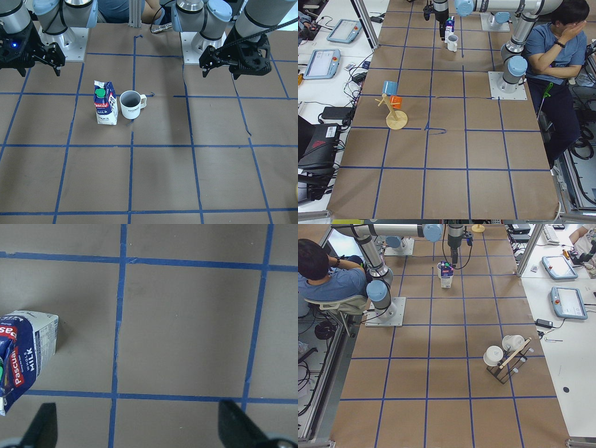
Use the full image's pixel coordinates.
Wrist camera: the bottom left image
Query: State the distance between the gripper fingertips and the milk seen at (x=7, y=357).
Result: 168 mm
